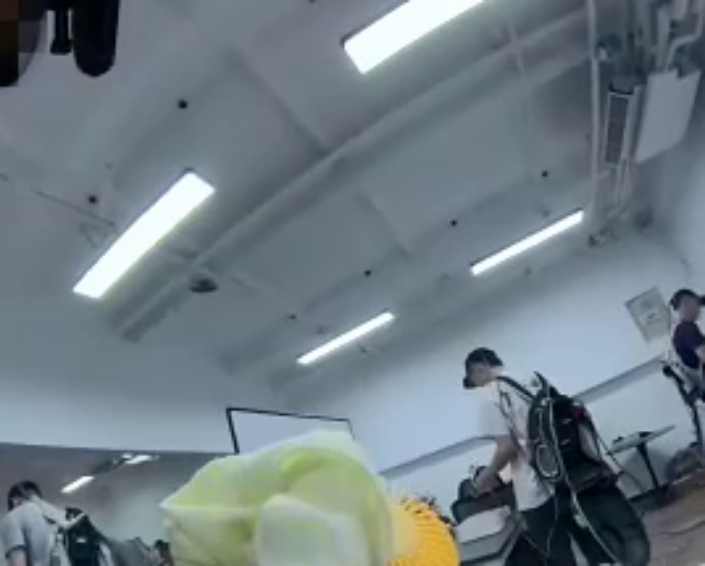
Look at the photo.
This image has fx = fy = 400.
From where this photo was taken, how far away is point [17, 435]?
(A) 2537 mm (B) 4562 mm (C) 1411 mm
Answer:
(A)
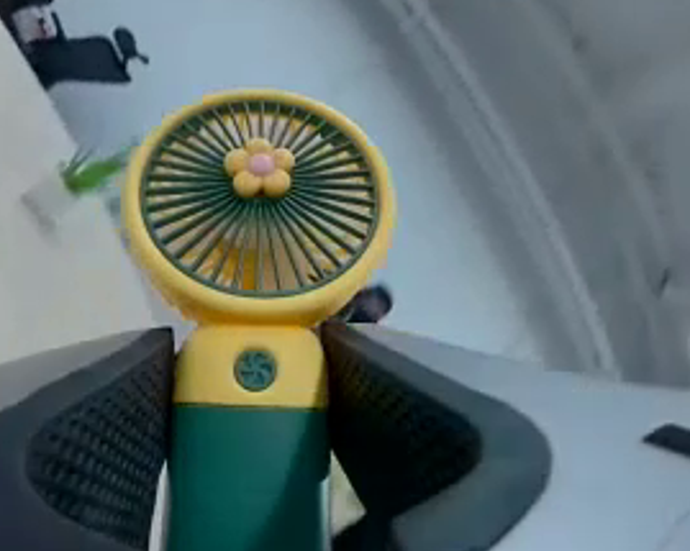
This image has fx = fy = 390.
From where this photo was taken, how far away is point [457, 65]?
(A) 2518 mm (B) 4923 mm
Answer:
(A)
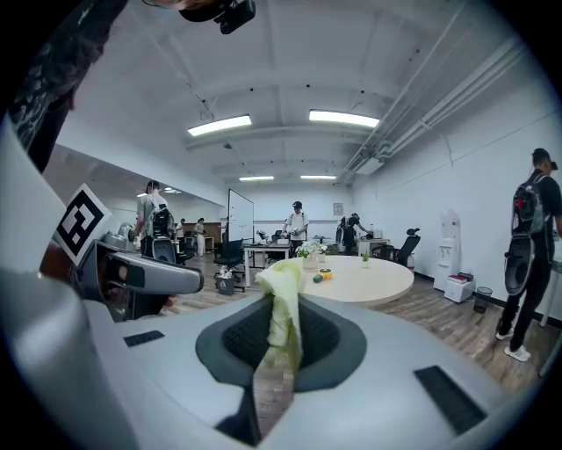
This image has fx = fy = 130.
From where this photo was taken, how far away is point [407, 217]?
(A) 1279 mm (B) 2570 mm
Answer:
(B)
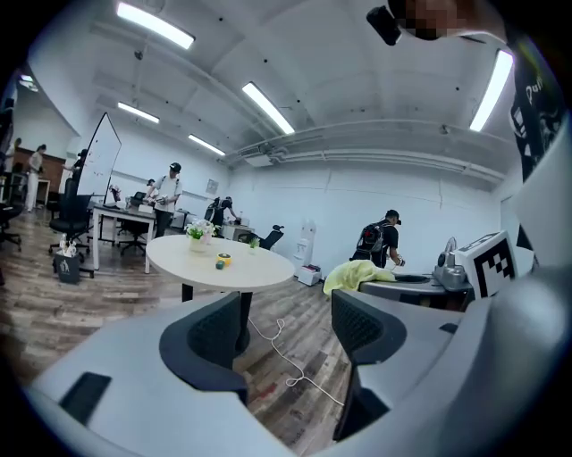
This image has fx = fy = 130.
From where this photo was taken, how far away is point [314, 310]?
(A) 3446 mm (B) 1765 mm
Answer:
(B)
